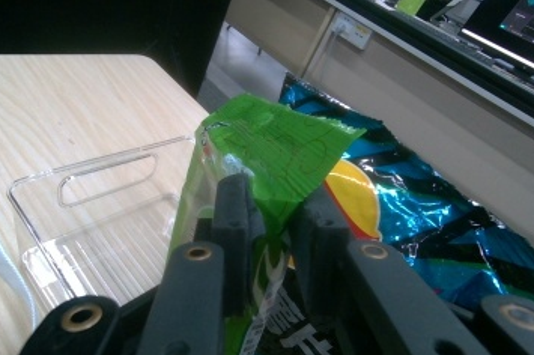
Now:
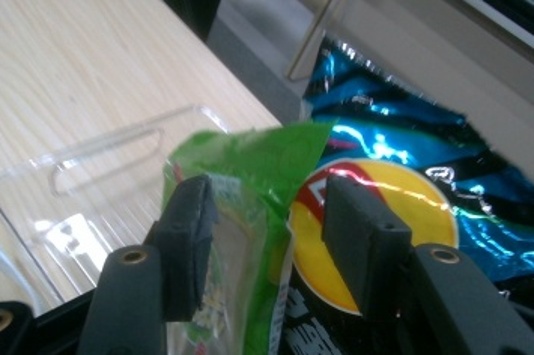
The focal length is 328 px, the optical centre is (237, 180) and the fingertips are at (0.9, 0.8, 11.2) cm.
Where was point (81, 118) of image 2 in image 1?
[78, 156]
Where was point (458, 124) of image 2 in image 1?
[378, 127]
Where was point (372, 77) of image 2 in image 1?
[320, 101]
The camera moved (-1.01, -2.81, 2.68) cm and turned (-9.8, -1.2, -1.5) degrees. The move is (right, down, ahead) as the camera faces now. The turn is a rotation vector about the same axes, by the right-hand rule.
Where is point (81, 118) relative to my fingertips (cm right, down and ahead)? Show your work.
Same point in image 1: (78, 156)
Lens distortion: small
Without the rotation = (78, 156) rotated by (9.8, 1.2, 1.5) degrees = (83, 95)
Shift in y = 95 - 118 = -23 px
Pixels from centre = 95 - 180 = -85 px
Depth = (focal length * move down - pixels from centre * move ahead) / shift = (328 * (-2.81) - (-85) * 2.68) / (-23) = (-921.68 - (-227.8)) / (-23) = -693.88 / (-23) = 30.2 cm
Right of the camera = (x - centre x) * depth / focal length = (81 - 237) * 30.2 / 328 = -14.4 cm
Down from the camera = (y - centre y) * depth / focal length = (118 - 180) * 30.2 / 328 = -5.7 cm
From the fingertips = (right, down, depth) - fingertips = (-14.4, -5.7, 30.2) - (0.9, 0.8, 11.2) = (-15.3, -6.5, 19.0) cm
If I closed now, would that point be between the fingertips? no
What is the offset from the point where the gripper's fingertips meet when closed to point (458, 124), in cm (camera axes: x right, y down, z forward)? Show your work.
Same point in image 1: (378, 127)
Lens distortion: small
Without the rotation = (378, 127) rotated by (9.8, 1.2, 1.5) degrees = (395, 70)
Shift in x = 395 - 458 = -63 px
Pixels from centre = 395 - 237 = 158 px
Depth = (focal length * move right - pixels from centre * move ahead) / shift = (328 * (-1.01) - 158 * 2.68) / (-63) = (-331.28 - 423.44) / (-63) = -754.72 / (-63) = 12.0 cm
Right of the camera = (x - centre x) * depth / focal length = (458 - 237) * 12.0 / 328 = 8.1 cm
Down from the camera = (y - centre y) * depth / focal length = (124 - 180) * 12.0 / 328 = -2.0 cm
From the fingertips = (right, down, depth) - fingertips = (8.1, -2.0, 12.0) - (0.9, 0.8, 11.2) = (7.2, -2.8, 0.8) cm
If I closed now, would that point be between the fingertips? no
